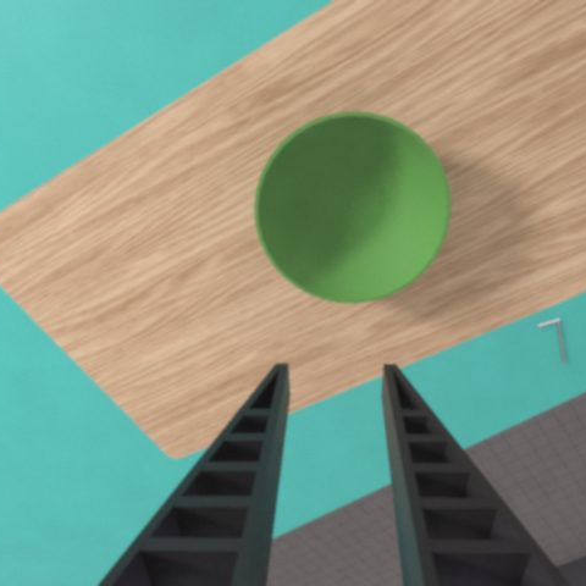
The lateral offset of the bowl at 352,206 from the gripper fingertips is 0.5 in right.
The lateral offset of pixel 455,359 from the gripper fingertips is 5.1 in right.
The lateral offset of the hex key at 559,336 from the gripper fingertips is 9.2 in right.
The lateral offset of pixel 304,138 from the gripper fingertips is 1.0 in left.
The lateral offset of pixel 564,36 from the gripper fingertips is 6.8 in right.
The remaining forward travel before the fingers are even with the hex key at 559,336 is 10.2 in.
